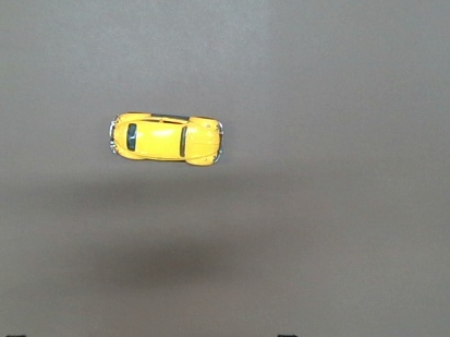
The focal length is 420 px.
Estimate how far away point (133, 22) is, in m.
0.41
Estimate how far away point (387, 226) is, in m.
0.45
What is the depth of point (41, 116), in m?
0.42
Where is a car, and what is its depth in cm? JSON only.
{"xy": [167, 140], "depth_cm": 39.6}
